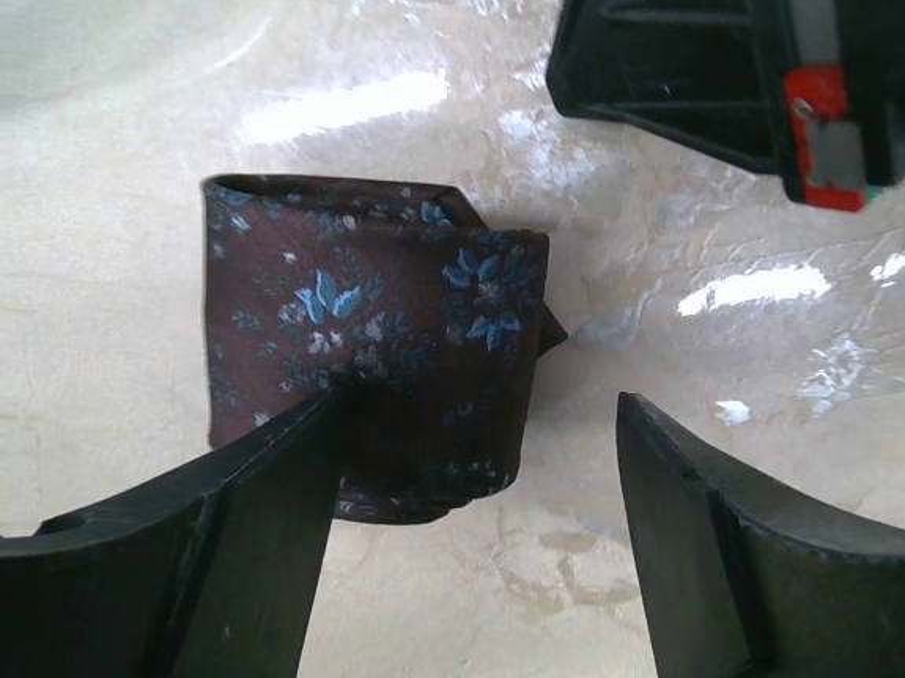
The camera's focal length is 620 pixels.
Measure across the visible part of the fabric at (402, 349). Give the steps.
True span ~ 9.8 cm
Edges: (206, 349), (550, 349)
Span in pixels = 550 - 206 = 344 px
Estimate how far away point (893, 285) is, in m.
0.177
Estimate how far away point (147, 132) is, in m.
0.196
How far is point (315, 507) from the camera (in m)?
0.125
